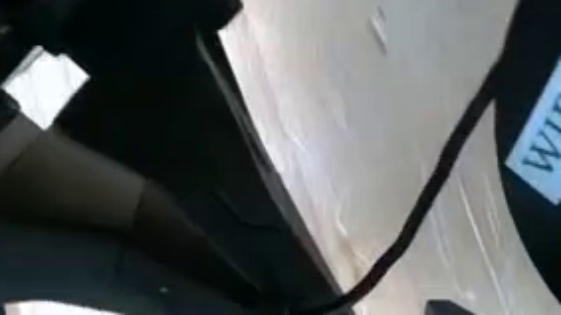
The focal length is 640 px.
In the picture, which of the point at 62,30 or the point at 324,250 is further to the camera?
the point at 324,250

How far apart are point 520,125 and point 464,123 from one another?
0.164 ft

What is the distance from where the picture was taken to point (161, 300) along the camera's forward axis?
0.333ft

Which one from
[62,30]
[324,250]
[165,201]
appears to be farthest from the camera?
[324,250]

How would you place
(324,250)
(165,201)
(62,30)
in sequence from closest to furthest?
(62,30), (165,201), (324,250)

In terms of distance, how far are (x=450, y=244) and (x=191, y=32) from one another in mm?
75

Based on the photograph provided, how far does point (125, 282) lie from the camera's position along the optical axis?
0.099 metres

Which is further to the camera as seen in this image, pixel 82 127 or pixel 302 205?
pixel 302 205

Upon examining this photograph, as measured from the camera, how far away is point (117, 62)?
9.0cm

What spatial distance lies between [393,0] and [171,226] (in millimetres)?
70

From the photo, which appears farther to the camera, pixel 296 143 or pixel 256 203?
pixel 296 143

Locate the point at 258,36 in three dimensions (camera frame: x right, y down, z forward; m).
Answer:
(-0.006, -0.032, 0.177)

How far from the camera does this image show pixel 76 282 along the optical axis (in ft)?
0.319

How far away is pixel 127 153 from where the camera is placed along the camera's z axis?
0.094 m

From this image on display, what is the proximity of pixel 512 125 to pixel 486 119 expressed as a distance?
4.6 cm

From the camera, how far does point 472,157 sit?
129 mm

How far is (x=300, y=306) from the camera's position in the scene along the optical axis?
10.6cm

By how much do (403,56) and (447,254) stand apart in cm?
4.4

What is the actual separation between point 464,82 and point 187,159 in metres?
0.063

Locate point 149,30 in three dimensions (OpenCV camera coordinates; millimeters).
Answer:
(-18, -17, 89)

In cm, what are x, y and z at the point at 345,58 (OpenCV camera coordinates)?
(1.5, -2.3, 15.3)

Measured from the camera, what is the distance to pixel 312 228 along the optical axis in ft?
0.554

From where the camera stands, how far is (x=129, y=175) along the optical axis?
0.361ft
